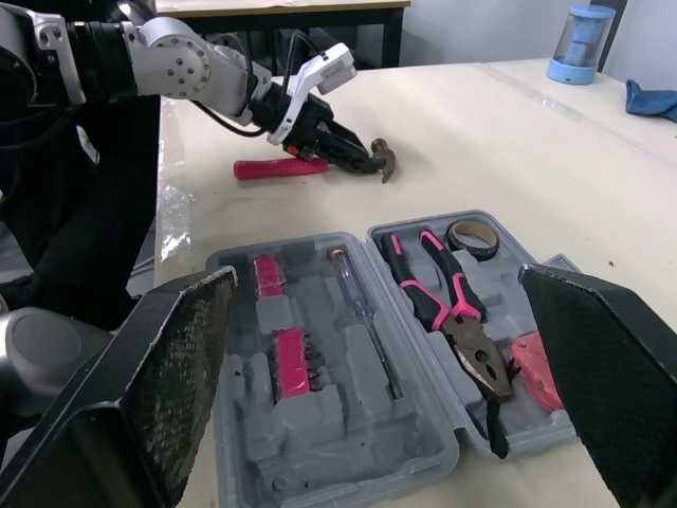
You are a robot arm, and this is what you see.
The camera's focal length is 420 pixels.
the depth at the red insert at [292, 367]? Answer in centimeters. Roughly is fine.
Around 25 centimeters.
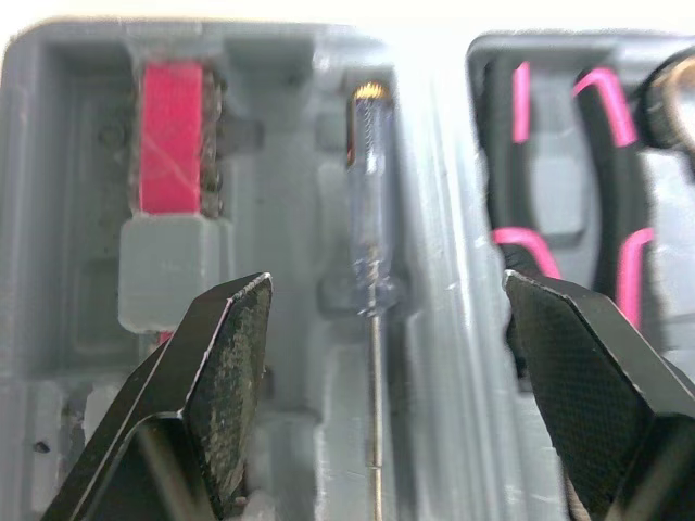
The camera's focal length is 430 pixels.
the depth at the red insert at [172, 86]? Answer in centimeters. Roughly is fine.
Around 12 centimeters.
